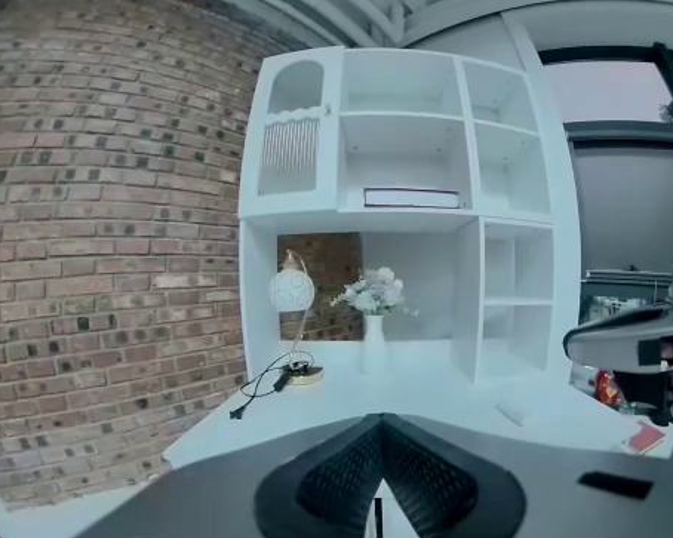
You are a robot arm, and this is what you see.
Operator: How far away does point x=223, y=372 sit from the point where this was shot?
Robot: 81.0 centimeters.
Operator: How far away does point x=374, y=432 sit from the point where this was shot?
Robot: 8.3 centimeters.
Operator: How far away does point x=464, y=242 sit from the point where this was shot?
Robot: 66.0 centimeters.
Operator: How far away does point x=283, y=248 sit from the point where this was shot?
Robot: 103.3 centimeters.
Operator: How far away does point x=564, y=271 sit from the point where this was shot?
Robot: 58.7 centimeters.
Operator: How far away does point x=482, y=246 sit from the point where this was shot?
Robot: 55.1 centimeters.
